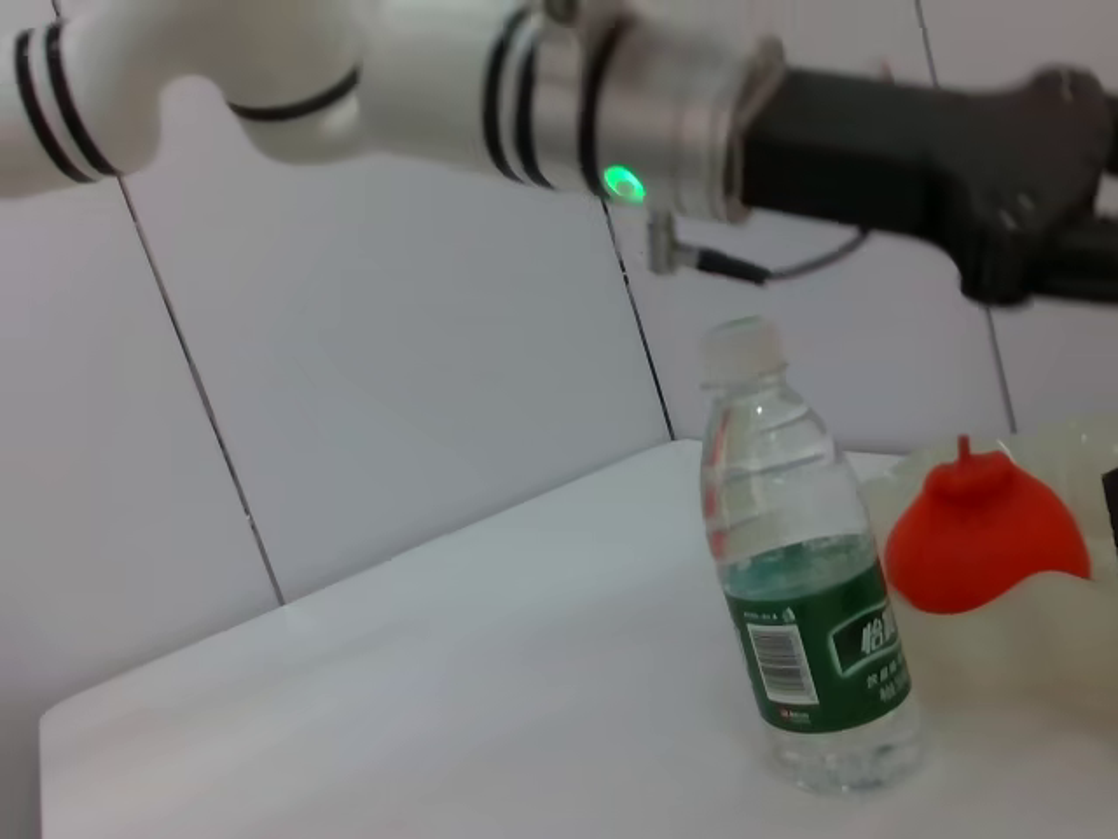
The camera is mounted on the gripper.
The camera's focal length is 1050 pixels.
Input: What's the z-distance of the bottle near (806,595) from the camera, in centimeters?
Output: 37.8
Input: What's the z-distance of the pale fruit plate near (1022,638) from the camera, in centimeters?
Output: 40.3
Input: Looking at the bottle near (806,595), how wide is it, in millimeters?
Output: 58
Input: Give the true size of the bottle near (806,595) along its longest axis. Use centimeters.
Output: 18.0
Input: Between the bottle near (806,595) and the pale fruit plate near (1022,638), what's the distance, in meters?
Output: 0.092
